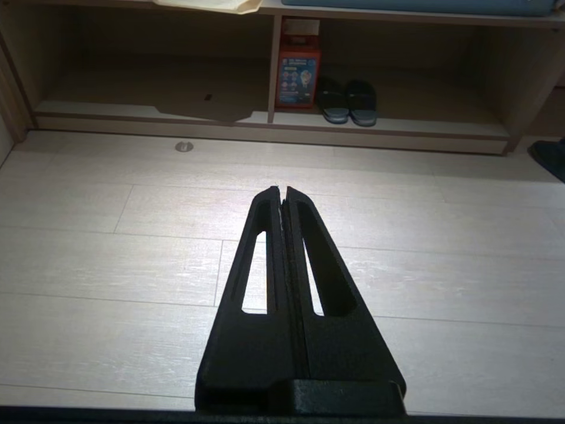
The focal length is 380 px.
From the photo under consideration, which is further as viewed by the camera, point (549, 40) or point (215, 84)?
point (215, 84)

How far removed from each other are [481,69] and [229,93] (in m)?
0.944

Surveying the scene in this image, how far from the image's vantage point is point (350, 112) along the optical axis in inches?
51.73

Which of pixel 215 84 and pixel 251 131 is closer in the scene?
pixel 251 131

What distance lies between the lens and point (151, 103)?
4.236ft

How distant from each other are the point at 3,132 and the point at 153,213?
0.578 m

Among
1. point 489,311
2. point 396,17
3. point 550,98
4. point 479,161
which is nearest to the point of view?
point 489,311

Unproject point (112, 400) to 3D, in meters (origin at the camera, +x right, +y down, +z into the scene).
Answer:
(-0.316, 0.350, 0.681)

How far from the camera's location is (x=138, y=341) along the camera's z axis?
30.30 inches

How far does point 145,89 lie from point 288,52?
0.534 m

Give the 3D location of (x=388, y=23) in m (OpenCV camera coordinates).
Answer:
(0.406, -0.726, 1.522)

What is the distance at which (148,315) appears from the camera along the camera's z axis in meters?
0.813

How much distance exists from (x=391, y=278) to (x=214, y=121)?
2.402 feet

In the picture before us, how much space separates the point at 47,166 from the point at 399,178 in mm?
1096

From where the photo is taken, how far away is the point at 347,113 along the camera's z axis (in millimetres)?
1288

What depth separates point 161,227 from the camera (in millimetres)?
993

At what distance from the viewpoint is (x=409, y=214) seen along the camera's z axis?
1120mm

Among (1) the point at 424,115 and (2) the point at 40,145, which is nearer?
(2) the point at 40,145

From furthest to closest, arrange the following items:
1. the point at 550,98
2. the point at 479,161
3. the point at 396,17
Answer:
the point at 550,98 → the point at 479,161 → the point at 396,17

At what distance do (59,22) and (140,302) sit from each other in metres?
1.137

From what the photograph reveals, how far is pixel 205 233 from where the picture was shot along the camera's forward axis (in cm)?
99.5

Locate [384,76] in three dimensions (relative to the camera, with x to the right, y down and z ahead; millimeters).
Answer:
(397, -530, 1546)

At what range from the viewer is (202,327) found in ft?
2.632
